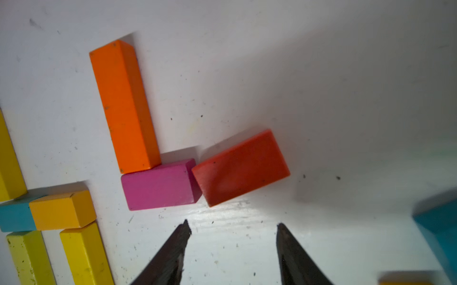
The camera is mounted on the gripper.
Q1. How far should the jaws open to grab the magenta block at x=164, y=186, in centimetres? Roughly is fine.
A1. 3

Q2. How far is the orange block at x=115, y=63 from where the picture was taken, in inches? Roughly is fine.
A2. 4

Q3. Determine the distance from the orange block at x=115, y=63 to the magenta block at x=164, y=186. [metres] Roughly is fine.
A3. 0.09

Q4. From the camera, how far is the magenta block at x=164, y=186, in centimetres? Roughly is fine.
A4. 12

